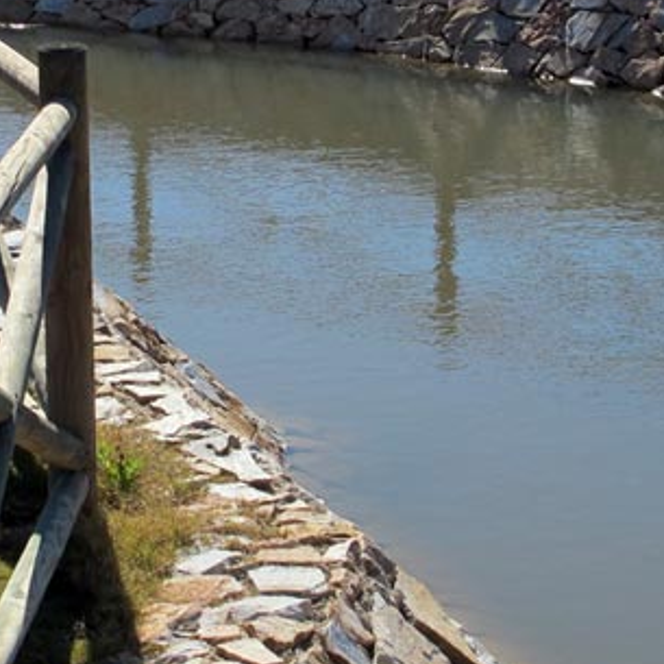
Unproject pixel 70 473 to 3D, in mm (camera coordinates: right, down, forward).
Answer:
(-638, 346, 5898)

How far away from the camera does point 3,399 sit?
4.83 meters

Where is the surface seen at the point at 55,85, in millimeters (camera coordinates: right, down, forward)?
(-655, -582, 5684)

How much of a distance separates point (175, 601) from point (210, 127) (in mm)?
8142

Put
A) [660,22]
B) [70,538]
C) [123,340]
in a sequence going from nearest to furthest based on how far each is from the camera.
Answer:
[70,538]
[123,340]
[660,22]

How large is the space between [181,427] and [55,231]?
4.80 feet

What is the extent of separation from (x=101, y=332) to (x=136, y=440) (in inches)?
44.4

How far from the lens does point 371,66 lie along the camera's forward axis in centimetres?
1472

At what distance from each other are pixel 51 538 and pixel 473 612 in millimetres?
2157

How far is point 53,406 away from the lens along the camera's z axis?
19.3ft

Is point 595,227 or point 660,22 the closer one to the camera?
point 595,227

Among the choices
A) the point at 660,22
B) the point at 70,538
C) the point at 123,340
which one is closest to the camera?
the point at 70,538

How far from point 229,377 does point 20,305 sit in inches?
162

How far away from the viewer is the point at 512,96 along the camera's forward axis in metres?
14.0

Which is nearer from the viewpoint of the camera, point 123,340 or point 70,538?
point 70,538

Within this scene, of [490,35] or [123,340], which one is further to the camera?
[490,35]

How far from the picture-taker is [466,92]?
1408 cm

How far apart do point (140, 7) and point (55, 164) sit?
10371 millimetres

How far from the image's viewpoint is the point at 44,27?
52.5 feet

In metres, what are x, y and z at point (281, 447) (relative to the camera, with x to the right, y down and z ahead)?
(-0.17, 0.40, 8.41)

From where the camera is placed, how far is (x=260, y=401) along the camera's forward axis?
354 inches

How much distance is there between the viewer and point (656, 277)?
10784 millimetres

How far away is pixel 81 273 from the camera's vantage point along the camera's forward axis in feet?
18.9
